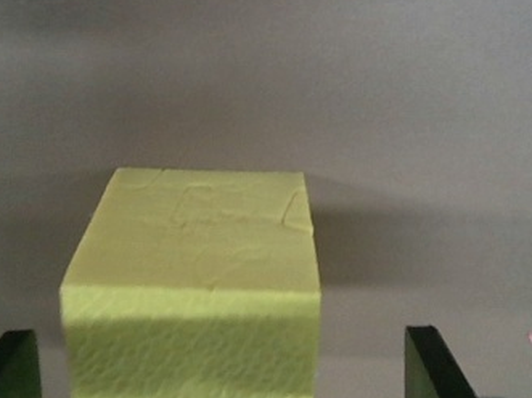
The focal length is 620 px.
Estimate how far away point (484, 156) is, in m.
0.19
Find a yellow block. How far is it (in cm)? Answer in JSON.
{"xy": [190, 291], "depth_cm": 13.8}
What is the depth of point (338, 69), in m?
0.18
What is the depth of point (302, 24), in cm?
18.1
